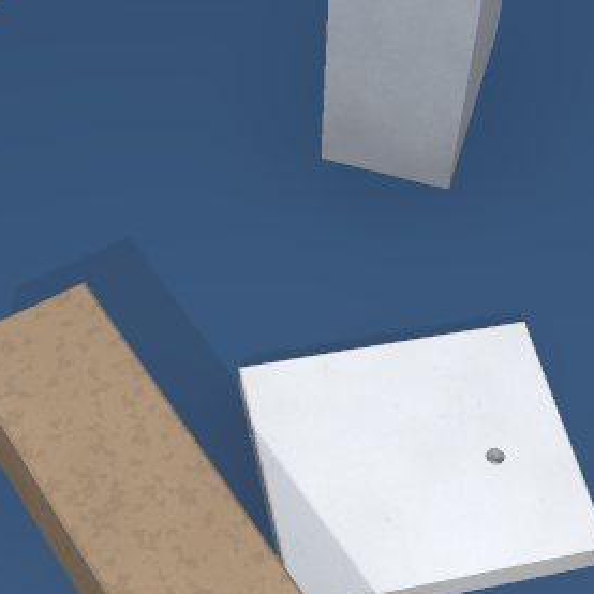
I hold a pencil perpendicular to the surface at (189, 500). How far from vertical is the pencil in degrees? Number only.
0
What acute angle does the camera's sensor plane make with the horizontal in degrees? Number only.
37
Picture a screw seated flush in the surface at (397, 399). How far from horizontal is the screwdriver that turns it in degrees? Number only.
90
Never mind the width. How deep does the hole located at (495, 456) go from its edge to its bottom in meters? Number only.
0.006
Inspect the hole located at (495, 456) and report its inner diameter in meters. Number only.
0.005
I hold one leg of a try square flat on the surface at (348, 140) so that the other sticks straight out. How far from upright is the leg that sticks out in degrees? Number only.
90
